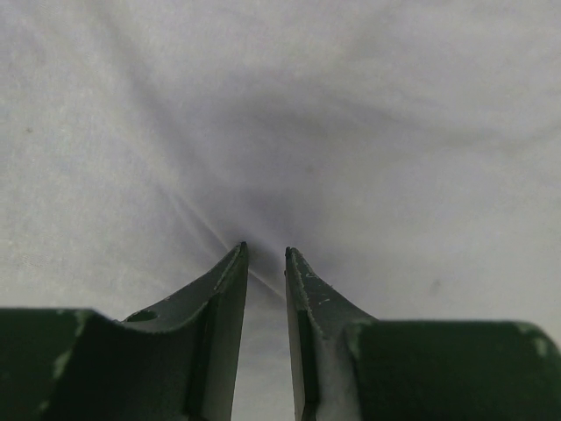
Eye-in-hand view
### From where this photo was taken, how far away is the surface at (x=252, y=377)? [inches] A rough figure will do. Leave out the unit.
7

### Need depth of the surface at (x=243, y=381) from the camera. [inches] A rough figure will do. Leave out the unit.
7

### What depth does the camera see the surface at (x=95, y=32) at? [inches] A rough figure will do. Leave out the unit.
5

### The surface at (x=484, y=28) — depth? [inches] A rough figure will do. Leave out the unit.
6

### The surface at (x=222, y=184) is how far from the camera? [inches] A rough figure will do. Leave out the unit.
6

